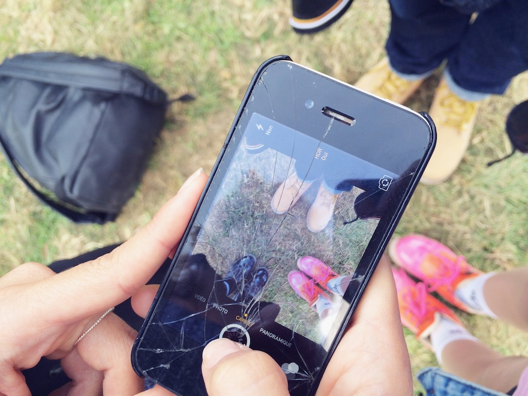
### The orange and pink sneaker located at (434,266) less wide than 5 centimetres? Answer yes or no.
no

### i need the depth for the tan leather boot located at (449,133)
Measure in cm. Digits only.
87.7

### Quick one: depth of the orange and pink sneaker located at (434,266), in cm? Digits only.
89.8

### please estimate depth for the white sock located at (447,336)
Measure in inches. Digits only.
33.5

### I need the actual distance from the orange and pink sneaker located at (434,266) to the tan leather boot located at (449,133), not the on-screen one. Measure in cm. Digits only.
27.2

